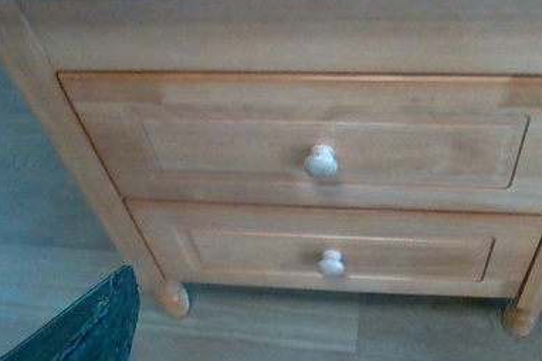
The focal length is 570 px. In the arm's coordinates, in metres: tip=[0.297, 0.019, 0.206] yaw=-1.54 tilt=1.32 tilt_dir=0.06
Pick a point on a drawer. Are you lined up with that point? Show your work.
Drawer: pixel (230, 139)
Where the gripper would land, going straight down: below the picture
Error right in the picture ~ -0.096 m
Error up in the picture ~ 0.271 m
Picture right, in the arm's axes = (cos(yaw), sin(yaw)) = (cos(-1.54), sin(-1.54)) = (0.031, -1.000)
Picture up, in the arm's axes = (-sin(yaw), cos(yaw)) = (1.000, 0.031)
Move = error right * picture right + error up * picture up = -0.096 * (0.031, -1.000) + 0.271 * (1.000, 0.031) = (0.268, 0.104) m
Goal = tip + move = (0.297, 0.019) + (0.268, 0.104) = (0.565, 0.123) m
Distance to move = sqrt(0.268**2 + 0.104**2) = 0.287 m
Lined up (within 0.02 m)? 0.287 >= 0.02, so no
